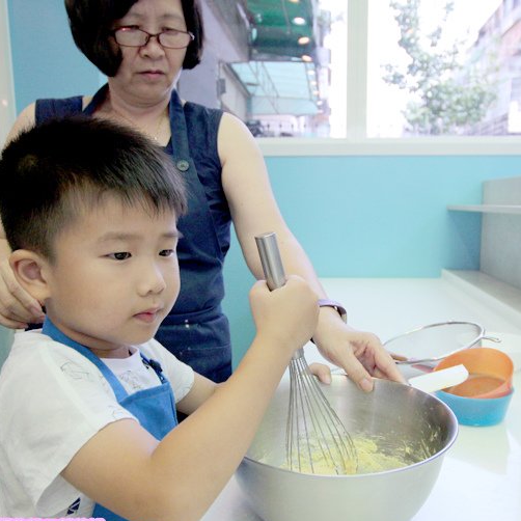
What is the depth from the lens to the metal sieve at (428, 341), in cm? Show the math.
Edge pixels: (393, 359), (481, 327)
Actual size across the line of sight ≈ 22.0 cm
Size in pixels = √((481 − 393)² + (359 − 327)²) = 94 px
Focal length ≈ 520 px
Distance = focal length × actual size / size in pixels = 520 × 22.0 / 94 = 121.7 cm
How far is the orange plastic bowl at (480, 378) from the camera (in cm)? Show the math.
Edge pixels: (434, 370), (514, 370)
Actual size across the line of sight ≈ 14.3 cm
Size in pixels = 514 − 434 = 80 px
Distance = focal length × actual size / size in pixels = 520 × 14.3 / 80 = 93.0 cm
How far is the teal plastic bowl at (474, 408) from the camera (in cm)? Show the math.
Edge pixels: (436, 394), (512, 394)
Actual size across the line of sight ≈ 12.3 cm
Size in pixels = 512 − 436 = 76 px
Distance = focal length × actual size / size in pixels = 520 × 12.3 / 76 = 84.2 cm
